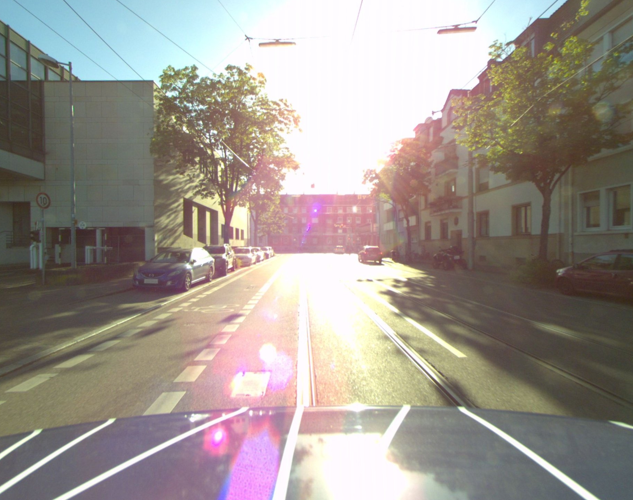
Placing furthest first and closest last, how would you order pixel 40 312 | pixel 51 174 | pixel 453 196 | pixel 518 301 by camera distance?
pixel 453 196 > pixel 51 174 > pixel 518 301 > pixel 40 312

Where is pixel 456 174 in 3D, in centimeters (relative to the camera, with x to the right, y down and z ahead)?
(1084, -591, 2521)

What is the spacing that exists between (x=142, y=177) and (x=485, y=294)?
63.2 ft

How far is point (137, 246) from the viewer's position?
2950cm

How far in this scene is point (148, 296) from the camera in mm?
10096

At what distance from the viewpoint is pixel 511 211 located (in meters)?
18.8

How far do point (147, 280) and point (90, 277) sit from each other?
3.24 m

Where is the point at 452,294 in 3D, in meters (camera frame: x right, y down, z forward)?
(4.40, 1.47, 10.55)

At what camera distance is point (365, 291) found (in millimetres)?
11034

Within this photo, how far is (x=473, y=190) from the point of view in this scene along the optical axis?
19388 mm

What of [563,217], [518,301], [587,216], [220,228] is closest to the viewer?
[518,301]

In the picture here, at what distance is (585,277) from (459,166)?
16835 millimetres

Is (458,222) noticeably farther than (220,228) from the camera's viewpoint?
No

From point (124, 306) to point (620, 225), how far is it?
2038 centimetres

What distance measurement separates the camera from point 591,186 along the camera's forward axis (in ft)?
44.9

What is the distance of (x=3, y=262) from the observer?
1670 cm

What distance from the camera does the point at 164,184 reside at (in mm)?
20344

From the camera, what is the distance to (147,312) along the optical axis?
8.06 m

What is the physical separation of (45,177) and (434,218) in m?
29.6

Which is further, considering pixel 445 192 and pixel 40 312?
pixel 445 192

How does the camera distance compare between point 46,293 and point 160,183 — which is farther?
point 160,183

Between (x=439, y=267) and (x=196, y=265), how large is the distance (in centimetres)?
1588

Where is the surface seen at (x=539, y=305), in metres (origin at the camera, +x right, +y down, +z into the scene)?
(6.16, 1.54, 9.08)
